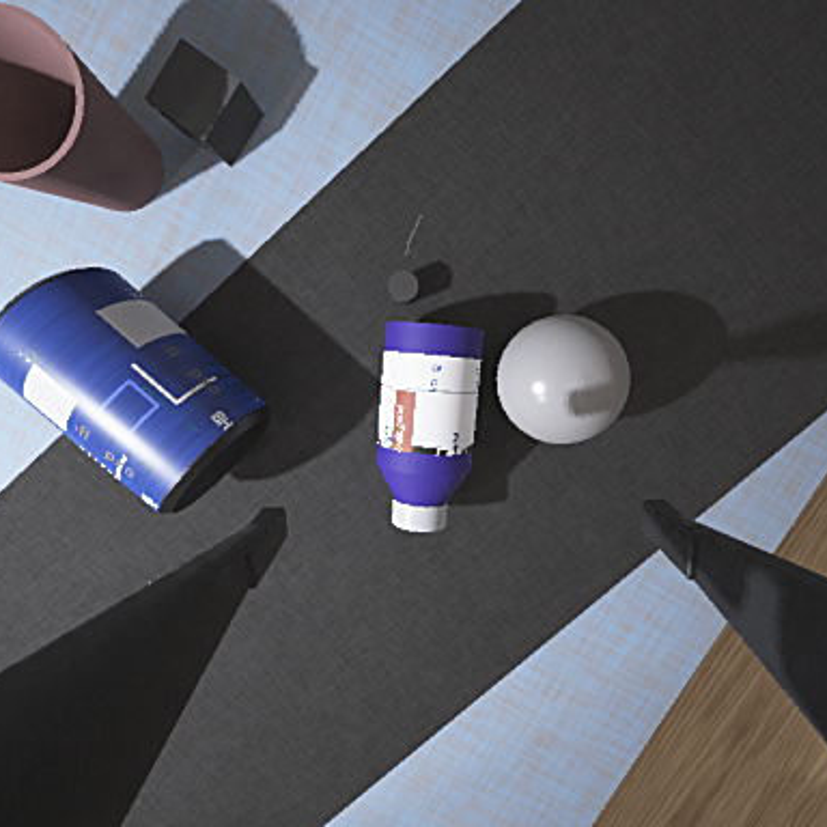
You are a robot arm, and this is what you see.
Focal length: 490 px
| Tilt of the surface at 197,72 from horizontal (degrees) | 0 |
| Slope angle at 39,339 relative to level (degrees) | 7 |
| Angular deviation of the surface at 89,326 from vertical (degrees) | 55 |
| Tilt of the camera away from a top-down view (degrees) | 7 |
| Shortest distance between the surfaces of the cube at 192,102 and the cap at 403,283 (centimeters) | 11.0 |
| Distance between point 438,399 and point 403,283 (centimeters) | 7.1 |
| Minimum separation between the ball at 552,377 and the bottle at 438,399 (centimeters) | 0.9 |
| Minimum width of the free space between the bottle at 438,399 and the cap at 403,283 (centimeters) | 1.3 |
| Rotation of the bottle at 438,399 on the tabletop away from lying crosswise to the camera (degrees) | 86 |
